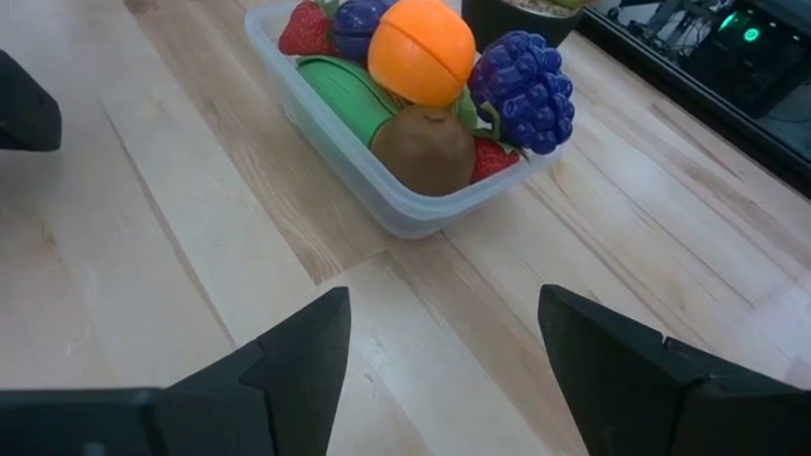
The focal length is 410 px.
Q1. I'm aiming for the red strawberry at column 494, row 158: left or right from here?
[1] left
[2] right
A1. 2

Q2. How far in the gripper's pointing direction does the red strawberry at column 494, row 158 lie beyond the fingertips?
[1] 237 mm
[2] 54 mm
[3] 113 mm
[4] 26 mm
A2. 3

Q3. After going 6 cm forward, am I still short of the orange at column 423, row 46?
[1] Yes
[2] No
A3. 1

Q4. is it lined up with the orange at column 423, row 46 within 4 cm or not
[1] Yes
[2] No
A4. 2

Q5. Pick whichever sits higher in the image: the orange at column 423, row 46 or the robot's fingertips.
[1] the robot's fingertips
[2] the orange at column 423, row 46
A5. 2

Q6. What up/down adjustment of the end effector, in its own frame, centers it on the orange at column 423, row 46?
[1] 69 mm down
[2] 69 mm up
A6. 2

